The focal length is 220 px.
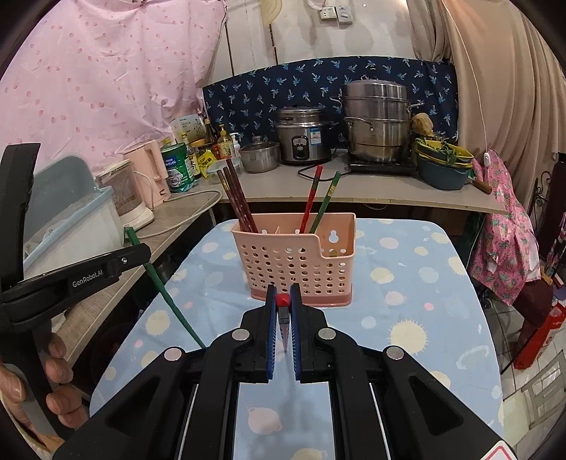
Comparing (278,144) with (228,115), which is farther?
(228,115)

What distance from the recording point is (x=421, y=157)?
632mm

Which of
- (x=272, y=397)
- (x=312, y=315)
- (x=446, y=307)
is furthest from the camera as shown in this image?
(x=446, y=307)

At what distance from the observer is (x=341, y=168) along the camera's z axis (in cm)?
86.4

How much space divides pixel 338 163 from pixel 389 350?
96.4 cm

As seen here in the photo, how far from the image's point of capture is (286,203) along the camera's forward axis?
712 millimetres

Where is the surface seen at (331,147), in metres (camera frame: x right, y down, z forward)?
(0.257, -0.492, 1.111)

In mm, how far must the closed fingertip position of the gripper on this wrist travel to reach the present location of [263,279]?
241

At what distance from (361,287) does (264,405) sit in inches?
10.39

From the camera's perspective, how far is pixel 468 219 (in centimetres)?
65.0

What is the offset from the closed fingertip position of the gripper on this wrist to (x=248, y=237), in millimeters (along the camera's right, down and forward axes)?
(-54, -36, 193)

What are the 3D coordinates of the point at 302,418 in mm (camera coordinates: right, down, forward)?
(23, 231, 210)

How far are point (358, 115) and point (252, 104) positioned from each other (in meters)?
0.673

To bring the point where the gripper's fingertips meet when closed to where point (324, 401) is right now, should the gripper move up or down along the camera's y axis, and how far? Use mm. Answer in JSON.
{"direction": "down", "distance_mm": 178}

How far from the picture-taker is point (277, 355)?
0.296m

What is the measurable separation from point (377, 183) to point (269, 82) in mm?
808

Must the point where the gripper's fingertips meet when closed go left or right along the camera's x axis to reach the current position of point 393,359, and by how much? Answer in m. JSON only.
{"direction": "right", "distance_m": 0.037}

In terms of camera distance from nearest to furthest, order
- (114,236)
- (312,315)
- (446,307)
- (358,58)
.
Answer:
(312,315) < (446,307) < (114,236) < (358,58)

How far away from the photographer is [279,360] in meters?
0.289

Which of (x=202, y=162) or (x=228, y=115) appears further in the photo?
(x=228, y=115)

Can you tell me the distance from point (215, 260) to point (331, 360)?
48.1cm

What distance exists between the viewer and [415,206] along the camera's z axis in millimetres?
660

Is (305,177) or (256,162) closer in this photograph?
(305,177)

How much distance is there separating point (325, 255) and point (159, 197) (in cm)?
67.7

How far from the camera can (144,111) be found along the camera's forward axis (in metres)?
0.716

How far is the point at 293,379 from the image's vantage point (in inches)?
10.22

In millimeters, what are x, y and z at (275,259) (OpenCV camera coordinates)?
(-13, 33, 330)
